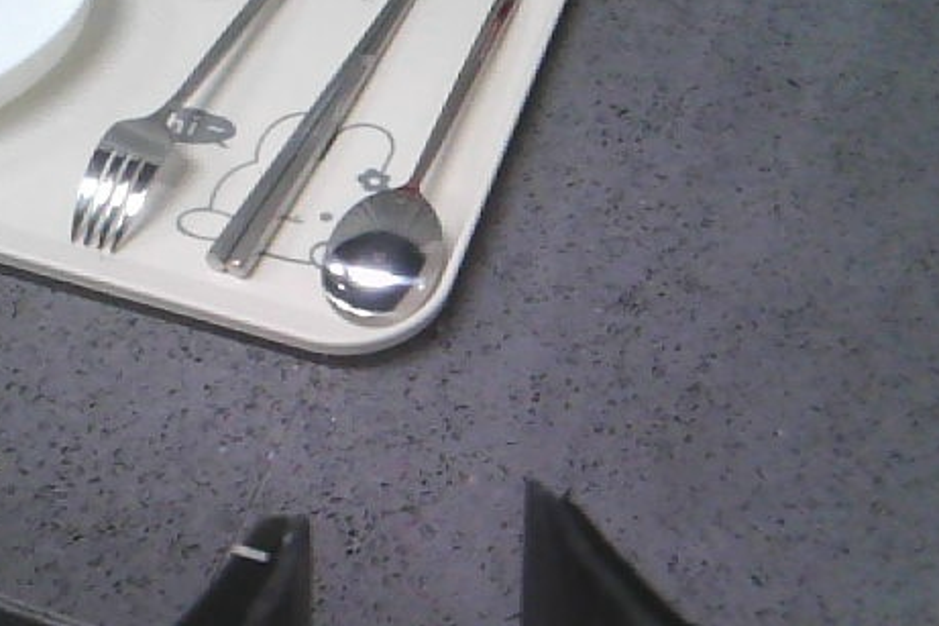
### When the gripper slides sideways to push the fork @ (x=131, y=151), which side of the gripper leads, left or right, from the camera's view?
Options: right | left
left

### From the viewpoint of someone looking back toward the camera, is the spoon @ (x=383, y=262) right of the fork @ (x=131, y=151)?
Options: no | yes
no

